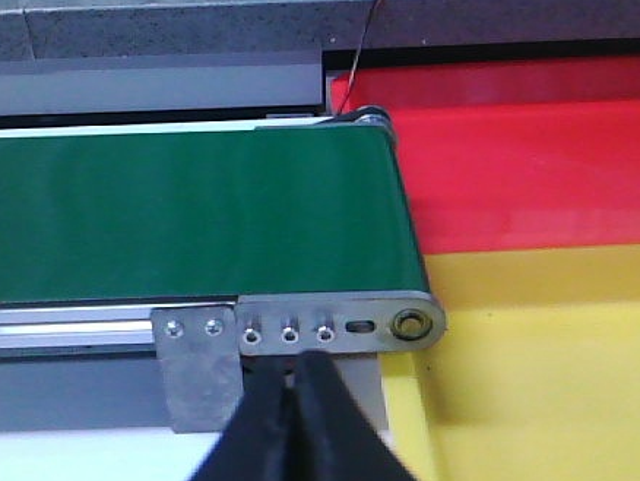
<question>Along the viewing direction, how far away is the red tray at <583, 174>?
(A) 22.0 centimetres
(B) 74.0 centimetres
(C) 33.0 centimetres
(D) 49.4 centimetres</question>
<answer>D</answer>
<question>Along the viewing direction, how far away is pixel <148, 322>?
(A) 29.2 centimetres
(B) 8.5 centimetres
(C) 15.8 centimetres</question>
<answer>A</answer>
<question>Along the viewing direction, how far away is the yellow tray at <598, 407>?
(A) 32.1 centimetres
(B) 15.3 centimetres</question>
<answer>A</answer>
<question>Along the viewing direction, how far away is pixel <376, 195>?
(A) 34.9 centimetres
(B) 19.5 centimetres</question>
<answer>A</answer>
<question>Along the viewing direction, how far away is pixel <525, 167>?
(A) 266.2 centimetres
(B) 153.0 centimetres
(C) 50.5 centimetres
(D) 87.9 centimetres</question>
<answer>C</answer>
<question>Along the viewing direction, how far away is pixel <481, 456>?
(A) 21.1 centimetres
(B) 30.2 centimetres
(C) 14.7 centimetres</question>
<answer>B</answer>
